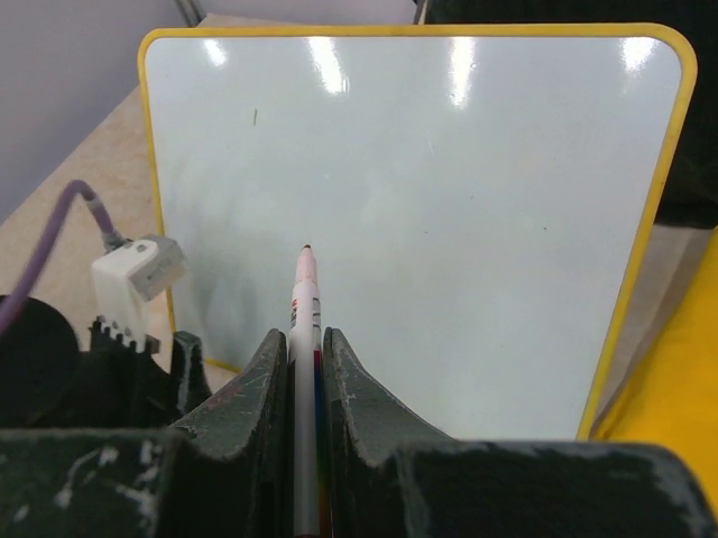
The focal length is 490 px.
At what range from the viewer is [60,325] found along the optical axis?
8.76 inches

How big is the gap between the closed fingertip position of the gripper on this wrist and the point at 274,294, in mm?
256

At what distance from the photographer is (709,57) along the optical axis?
0.33 metres

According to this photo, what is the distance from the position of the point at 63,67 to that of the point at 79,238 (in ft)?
1.00

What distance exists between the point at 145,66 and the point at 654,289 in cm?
44.9

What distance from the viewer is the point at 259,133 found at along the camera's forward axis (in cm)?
34.1

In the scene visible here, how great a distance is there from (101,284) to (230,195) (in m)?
0.12

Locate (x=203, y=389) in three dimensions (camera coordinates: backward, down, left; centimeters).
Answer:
(-31.8, 8.1, 10.4)

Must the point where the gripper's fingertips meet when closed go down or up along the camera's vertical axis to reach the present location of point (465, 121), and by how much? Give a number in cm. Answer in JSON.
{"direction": "up", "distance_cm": 10.7}

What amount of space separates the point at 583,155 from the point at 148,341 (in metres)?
0.28

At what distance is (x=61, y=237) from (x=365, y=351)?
47.4cm

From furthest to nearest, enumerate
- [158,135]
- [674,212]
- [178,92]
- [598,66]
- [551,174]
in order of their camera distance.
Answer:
[674,212] → [158,135] → [178,92] → [551,174] → [598,66]

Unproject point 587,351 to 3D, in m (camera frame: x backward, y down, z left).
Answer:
(-0.306, 0.050, -0.139)

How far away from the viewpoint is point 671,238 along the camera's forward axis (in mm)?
450

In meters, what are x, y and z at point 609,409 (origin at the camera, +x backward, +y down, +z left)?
(-0.382, 0.108, -0.191)

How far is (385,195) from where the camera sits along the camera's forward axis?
329 millimetres

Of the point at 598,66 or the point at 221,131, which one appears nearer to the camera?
the point at 598,66

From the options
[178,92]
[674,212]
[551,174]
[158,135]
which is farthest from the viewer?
[674,212]

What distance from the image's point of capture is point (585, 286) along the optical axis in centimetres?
29.2

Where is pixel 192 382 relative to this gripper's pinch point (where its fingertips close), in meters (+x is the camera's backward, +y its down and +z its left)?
(-0.156, 0.052, 0.092)

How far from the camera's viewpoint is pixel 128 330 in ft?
0.99

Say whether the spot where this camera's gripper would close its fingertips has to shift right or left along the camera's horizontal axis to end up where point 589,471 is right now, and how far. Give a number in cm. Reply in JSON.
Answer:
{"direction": "right", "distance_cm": 3.1}

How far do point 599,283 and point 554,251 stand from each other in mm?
30

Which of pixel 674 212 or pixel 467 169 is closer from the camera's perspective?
pixel 467 169

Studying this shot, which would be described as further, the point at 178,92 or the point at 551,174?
the point at 178,92

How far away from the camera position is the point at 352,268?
36.2 centimetres

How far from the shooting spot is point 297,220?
36.4 cm
